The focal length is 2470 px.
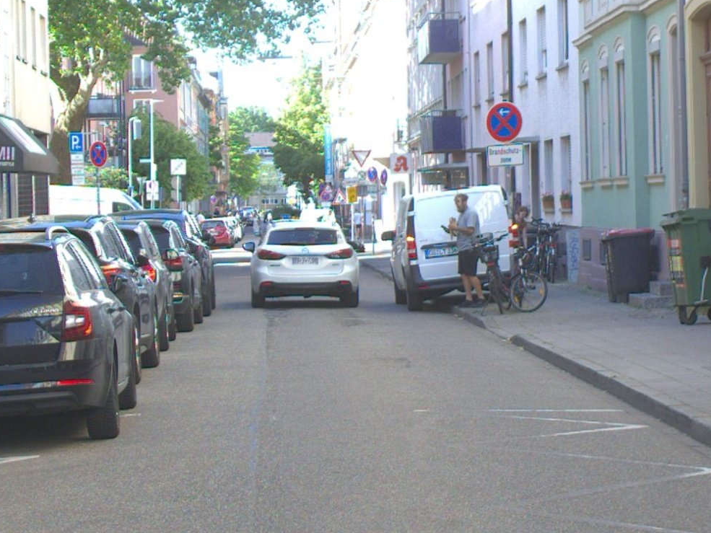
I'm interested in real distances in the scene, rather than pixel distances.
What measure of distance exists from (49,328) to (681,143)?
21.9m

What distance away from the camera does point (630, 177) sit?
4089 centimetres

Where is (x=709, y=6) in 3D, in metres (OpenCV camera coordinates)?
(4.72, -3.46, 33.05)

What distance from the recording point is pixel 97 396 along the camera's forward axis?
16.2 metres

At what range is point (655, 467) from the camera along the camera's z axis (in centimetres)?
1529

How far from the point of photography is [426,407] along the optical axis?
20.0 m

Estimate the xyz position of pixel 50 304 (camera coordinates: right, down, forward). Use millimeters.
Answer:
(-2007, 250, 16258)

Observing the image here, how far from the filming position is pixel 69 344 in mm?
16215

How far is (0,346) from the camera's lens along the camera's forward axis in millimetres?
16163

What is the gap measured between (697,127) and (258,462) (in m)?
20.8

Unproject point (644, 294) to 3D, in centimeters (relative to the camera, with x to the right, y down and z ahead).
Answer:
(417, 40, 3577)

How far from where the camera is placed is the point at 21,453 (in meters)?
16.8

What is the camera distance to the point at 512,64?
6380 centimetres

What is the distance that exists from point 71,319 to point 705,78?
18.5 m

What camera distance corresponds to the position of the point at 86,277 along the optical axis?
1643 centimetres
